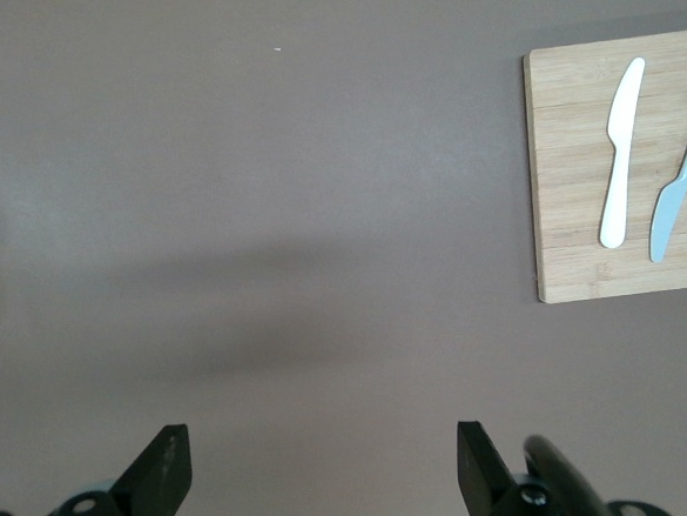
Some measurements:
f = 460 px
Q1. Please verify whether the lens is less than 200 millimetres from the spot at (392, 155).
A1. no

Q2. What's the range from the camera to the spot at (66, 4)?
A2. about 418 millimetres

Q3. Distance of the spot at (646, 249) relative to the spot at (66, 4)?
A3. about 586 millimetres

